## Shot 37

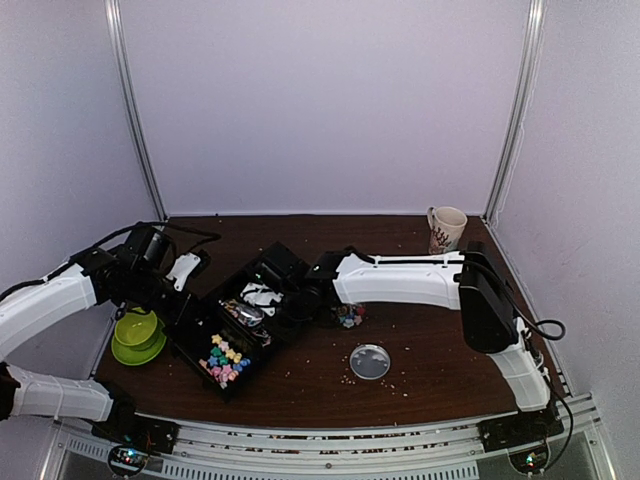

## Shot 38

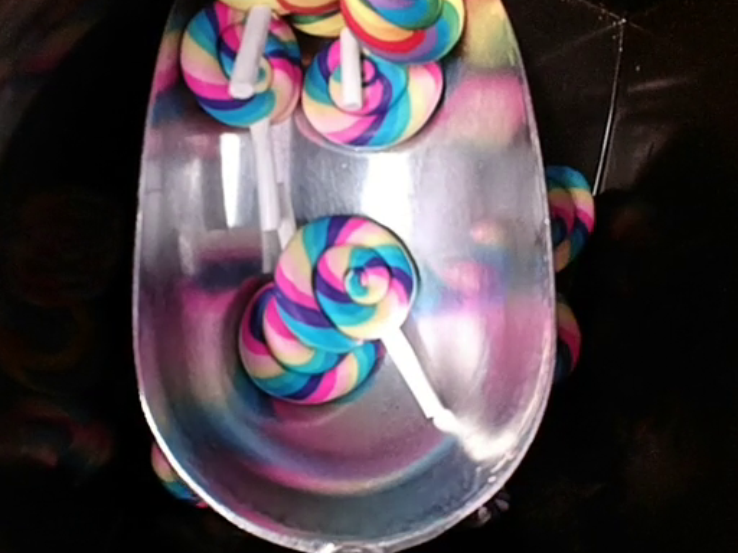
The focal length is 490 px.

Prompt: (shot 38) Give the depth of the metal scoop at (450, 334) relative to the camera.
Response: Around 9.1 centimetres.

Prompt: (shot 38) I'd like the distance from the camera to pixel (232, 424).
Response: Around 7.6 centimetres.

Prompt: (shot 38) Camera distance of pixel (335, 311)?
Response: Around 8.5 centimetres.

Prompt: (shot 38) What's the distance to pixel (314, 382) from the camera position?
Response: Around 8.8 centimetres.

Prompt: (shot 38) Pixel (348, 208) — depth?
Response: Around 9.4 centimetres.

